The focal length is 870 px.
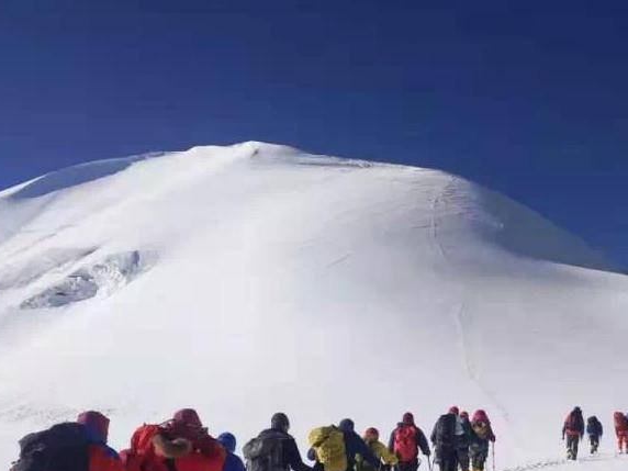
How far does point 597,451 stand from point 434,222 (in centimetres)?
4296

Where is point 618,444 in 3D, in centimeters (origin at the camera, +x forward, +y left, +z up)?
(2848, -1013, -694)

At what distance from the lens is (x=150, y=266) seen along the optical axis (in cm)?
7107

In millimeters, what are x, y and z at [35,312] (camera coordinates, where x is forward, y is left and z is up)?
(68493, 21884, -6053)

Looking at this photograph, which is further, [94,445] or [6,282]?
[6,282]

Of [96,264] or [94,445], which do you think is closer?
[94,445]

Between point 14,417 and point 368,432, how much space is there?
36796 mm

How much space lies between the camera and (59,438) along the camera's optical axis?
18.2 ft

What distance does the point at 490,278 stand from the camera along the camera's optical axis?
2380 inches

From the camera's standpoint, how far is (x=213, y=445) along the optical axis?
6772 millimetres

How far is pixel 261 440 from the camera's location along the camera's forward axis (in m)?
9.84

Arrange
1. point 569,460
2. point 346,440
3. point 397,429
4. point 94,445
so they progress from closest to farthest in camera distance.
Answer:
point 94,445, point 346,440, point 397,429, point 569,460

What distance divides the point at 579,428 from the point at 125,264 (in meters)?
51.9

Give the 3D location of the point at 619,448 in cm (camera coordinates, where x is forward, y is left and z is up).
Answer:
(2844, -1016, -708)

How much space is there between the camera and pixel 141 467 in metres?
6.71

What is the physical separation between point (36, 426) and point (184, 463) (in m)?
39.7

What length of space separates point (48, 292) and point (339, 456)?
210 feet

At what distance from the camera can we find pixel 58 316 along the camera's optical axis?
66.8 metres

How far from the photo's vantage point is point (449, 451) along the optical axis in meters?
16.2

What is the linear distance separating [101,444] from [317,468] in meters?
5.98

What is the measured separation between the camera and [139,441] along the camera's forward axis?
676cm

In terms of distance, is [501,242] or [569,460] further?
[501,242]

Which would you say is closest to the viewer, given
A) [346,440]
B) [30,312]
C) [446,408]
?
[346,440]
